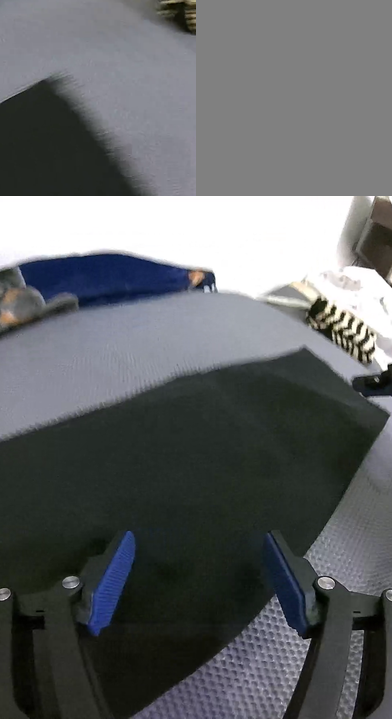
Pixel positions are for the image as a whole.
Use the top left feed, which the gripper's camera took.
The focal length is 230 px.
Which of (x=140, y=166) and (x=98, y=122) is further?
(x=98, y=122)

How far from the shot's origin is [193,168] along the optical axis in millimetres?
199

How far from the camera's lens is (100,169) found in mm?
188

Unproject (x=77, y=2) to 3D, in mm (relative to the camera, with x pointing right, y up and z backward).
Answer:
(-24, 179, -396)

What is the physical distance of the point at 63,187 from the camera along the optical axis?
0.172 meters

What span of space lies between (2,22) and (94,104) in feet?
0.763

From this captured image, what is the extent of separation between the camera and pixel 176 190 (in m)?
0.183

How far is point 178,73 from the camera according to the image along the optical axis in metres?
0.282

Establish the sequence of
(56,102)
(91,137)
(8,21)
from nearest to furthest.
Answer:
1. (91,137)
2. (56,102)
3. (8,21)

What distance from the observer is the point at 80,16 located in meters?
0.359

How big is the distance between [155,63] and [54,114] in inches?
5.96

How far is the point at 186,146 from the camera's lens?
21.4 centimetres

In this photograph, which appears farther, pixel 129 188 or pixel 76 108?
pixel 76 108

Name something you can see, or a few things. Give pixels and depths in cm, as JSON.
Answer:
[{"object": "pants", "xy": [39, 165], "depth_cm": 18.2}]

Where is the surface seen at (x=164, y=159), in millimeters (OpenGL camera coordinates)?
(65, -52, -202)

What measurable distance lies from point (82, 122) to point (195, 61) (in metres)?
0.199

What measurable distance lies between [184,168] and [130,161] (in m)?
0.056

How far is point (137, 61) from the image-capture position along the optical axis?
0.948 ft
